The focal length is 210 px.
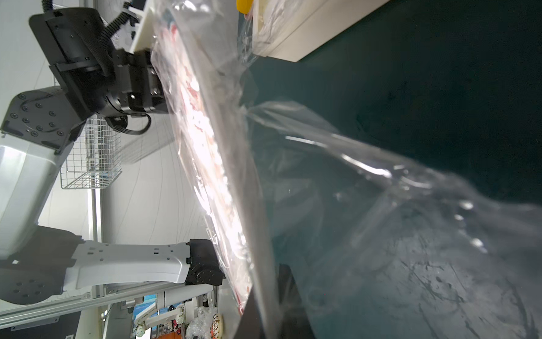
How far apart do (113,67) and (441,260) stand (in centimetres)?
36.9

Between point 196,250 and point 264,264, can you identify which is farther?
point 196,250

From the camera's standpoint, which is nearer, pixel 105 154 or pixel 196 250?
pixel 196 250

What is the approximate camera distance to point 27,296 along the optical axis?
294mm

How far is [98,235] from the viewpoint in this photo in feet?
1.922

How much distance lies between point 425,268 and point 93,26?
1.328ft

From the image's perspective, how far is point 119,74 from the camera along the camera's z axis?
0.725 ft

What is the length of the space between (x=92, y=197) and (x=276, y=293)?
2.329 ft

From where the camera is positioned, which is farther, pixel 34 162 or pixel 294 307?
pixel 34 162

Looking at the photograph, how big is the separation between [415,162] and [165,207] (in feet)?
2.269

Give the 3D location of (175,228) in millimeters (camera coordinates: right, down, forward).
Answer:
(-325, 186, 692)

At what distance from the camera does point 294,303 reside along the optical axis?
7.2cm

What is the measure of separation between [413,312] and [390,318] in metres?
0.025

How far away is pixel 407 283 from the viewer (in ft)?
0.577

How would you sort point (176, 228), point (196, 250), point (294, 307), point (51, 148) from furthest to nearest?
point (176, 228) > point (196, 250) > point (51, 148) > point (294, 307)

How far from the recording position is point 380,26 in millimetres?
192

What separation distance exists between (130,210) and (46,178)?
0.392 metres

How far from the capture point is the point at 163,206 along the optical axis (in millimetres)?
665

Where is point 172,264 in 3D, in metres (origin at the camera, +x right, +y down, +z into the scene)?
(-0.193, 0.172, 0.398)

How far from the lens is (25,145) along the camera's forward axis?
9.75 inches

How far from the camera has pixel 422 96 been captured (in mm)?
163

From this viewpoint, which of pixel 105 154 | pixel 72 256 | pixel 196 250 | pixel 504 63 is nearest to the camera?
pixel 504 63

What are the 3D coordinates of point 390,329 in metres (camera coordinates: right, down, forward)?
(0.107, 0.133, 0.189)
